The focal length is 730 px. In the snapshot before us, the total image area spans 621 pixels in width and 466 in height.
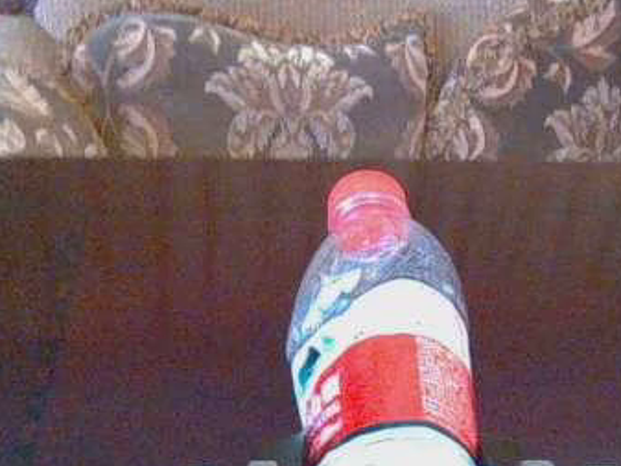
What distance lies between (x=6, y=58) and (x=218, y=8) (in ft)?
1.349

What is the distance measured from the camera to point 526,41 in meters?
1.415

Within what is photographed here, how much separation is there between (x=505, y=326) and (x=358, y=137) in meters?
1.111

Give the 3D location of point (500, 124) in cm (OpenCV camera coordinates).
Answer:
(37.7, -21.5, 143.6)

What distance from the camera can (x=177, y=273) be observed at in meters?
0.373

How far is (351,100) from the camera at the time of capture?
4.674 ft

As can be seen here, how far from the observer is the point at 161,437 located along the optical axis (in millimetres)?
277

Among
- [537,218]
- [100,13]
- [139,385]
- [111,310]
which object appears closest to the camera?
[139,385]

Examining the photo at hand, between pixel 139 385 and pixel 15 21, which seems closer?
pixel 139 385

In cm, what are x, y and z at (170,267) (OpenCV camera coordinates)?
(-7.1, 1.8, 37.6)

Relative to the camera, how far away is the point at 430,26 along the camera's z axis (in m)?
1.523

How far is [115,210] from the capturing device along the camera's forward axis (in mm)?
423

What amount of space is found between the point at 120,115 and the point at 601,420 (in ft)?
3.808

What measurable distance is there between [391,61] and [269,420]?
125.0cm

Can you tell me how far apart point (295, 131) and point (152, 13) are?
12.87 inches

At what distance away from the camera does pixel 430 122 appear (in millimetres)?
1494

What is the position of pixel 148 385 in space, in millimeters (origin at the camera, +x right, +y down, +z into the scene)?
(-67, 64, 302)

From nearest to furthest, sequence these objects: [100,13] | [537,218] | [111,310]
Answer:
[111,310] → [537,218] → [100,13]

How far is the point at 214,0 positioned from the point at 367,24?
1.017 ft

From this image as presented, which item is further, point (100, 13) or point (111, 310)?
point (100, 13)

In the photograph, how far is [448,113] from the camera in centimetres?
146.6

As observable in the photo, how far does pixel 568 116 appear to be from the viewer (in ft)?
4.687

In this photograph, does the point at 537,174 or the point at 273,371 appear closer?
the point at 273,371
